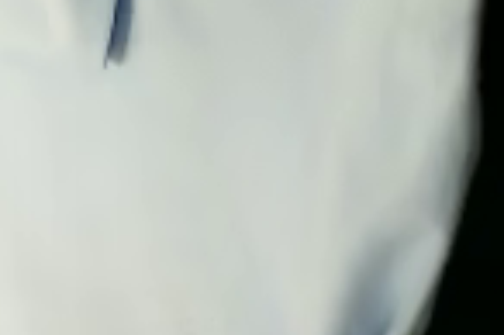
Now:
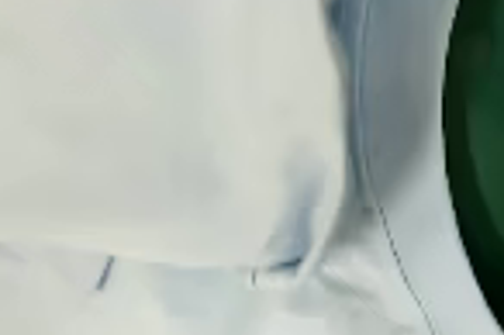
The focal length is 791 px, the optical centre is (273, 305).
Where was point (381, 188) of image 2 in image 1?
moved
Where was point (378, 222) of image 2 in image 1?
moved
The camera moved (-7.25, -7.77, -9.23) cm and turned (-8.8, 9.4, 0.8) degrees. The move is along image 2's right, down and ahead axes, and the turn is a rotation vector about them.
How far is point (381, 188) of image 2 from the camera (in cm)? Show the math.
Match in image 1: it moved, so can't triangulate
Depth by eye ≈ 27.3 cm
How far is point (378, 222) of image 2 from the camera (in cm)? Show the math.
Match in image 1: it moved, so can't triangulate
Depth by eye ≈ 28.1 cm
